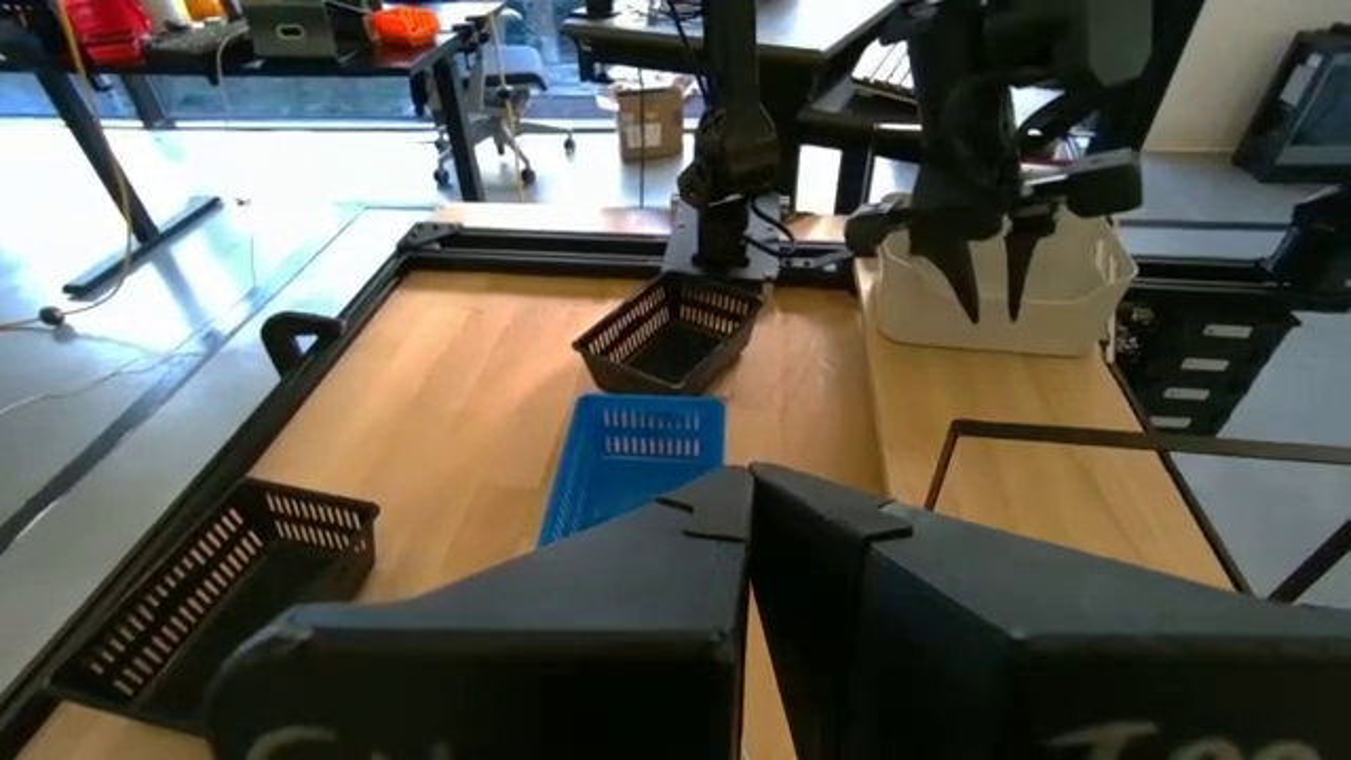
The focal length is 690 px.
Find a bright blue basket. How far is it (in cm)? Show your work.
Location: (644, 440)
Edges: (556, 474), (722, 405)
Size in the image = sqrt((722 - 556)**2 + (474 - 405)**2) = 180 px
Physical size ~ 14.0 cm
Depth = focal length * physical size / size in the image = 690 * 14.0 / 180 = 53.7 cm
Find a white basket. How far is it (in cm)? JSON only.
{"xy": [1081, 275], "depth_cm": 58.4}
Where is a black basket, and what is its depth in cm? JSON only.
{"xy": [659, 349], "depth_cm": 70.7}
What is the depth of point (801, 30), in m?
1.20
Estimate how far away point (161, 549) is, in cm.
47.7
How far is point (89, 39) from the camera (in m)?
2.26
